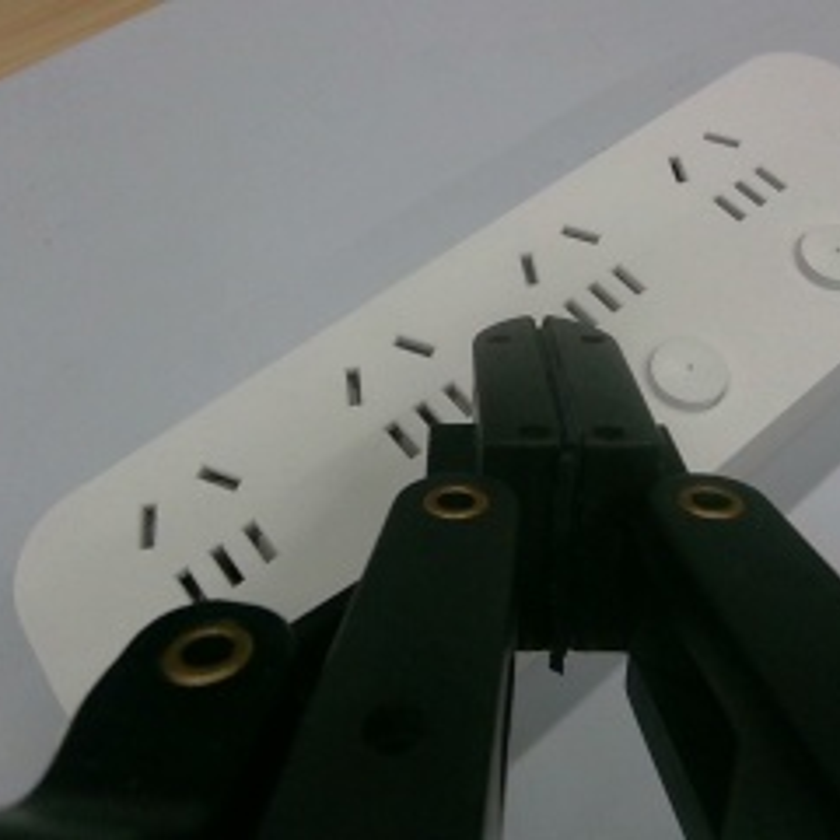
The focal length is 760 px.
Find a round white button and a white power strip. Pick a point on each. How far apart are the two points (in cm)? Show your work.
Round white button: at (691, 372), depth ≈ 13.8 cm
White power strip: at (778, 222), depth ≈ 15.7 cm
Offset across the image ≈ 4.0 cm
Depth offset = 15.7 − 13.8 = 1.9 cm
Total distance = √(offset across the image² + depth offset²) = √(4.0² + 1.9²) = 4.4 cm
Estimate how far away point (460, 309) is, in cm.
14.6
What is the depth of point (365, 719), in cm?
5.3
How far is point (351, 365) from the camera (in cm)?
14.0
